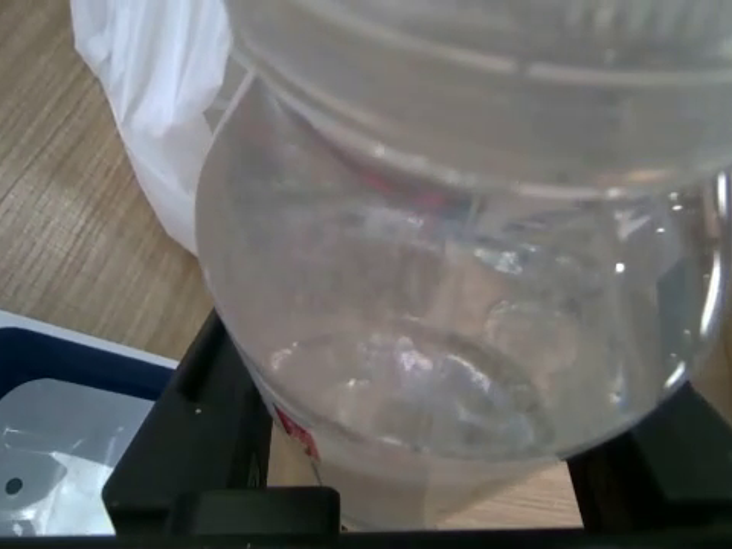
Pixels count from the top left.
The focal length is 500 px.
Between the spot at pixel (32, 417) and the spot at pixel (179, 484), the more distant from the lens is the spot at pixel (32, 417).
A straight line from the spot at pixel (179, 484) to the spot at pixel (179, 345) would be 18.3 centimeters long.
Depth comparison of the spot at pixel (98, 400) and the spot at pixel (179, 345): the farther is the spot at pixel (179, 345).
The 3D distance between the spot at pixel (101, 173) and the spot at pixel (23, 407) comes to 11.9 centimeters.
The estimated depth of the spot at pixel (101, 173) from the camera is 21.4 centimeters.
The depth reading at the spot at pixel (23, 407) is 12.9 centimeters.
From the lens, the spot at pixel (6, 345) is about 12.7 centimeters away.
